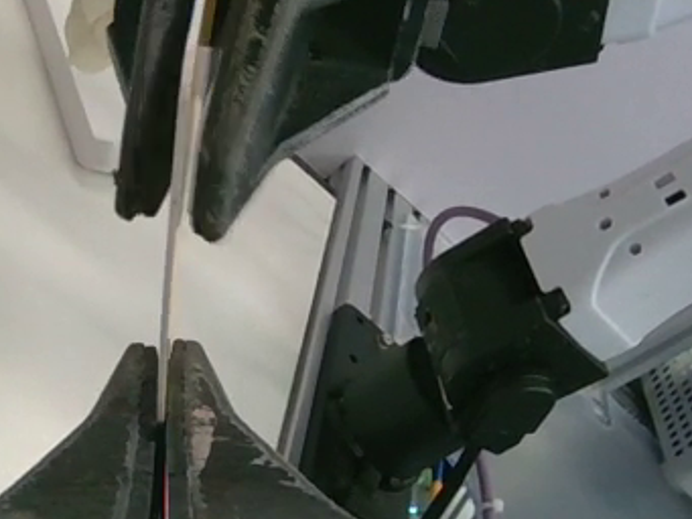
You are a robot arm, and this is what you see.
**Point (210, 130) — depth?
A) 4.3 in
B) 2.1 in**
A) 4.3 in

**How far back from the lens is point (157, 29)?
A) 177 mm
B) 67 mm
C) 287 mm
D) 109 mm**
D) 109 mm

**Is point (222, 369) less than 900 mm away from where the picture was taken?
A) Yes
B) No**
A) Yes

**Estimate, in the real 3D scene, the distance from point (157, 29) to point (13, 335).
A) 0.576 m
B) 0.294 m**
B) 0.294 m

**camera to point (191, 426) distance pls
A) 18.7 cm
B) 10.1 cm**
B) 10.1 cm

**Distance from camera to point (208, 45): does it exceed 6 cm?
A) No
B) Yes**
B) Yes

